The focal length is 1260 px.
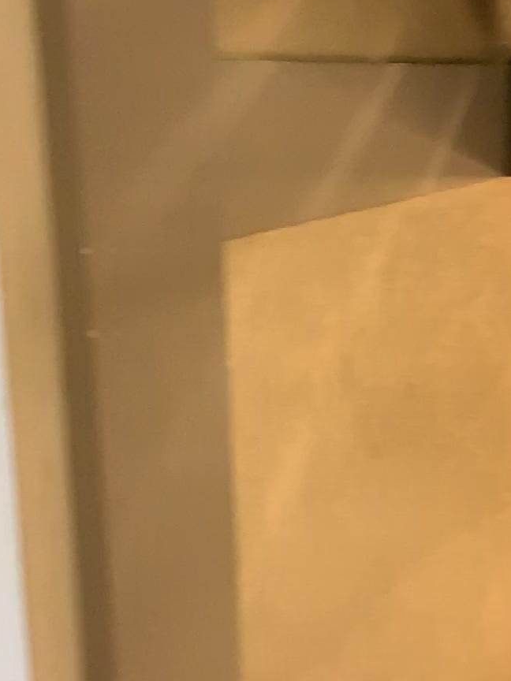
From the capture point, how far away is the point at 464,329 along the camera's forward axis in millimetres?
4001

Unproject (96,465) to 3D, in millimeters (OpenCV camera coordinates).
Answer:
(-289, 230, 2338)

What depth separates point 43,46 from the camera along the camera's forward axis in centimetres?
218

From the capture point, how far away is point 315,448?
329 cm

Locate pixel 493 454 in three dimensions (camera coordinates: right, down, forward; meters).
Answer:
(0.80, 0.38, 4.17)

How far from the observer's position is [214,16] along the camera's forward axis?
2.69 meters

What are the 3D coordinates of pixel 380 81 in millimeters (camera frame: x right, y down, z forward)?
(329, -681, 3289)

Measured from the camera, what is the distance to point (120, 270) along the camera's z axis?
236 centimetres

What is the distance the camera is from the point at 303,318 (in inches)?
125

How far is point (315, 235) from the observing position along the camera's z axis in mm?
3182

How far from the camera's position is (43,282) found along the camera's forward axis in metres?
2.24

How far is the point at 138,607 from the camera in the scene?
99.9 inches
